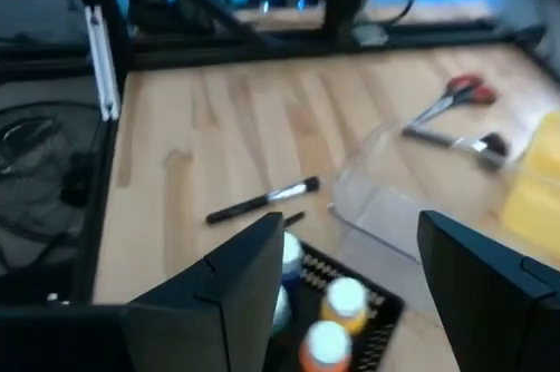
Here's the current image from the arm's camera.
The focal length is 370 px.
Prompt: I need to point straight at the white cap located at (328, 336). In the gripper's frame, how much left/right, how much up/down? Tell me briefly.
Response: Move 0.9 centimeters left and 13.3 centimeters down.

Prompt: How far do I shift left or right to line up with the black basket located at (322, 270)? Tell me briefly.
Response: Estimate: 1.4 centimeters left.

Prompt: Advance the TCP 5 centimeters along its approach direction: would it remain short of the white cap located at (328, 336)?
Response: yes

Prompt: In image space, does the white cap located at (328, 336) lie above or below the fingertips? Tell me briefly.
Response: The white cap located at (328, 336) appears below the fingertips in the frame.

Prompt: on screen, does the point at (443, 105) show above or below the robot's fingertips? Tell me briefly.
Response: The point at (443, 105) appears above the robot's fingertips in the picture.

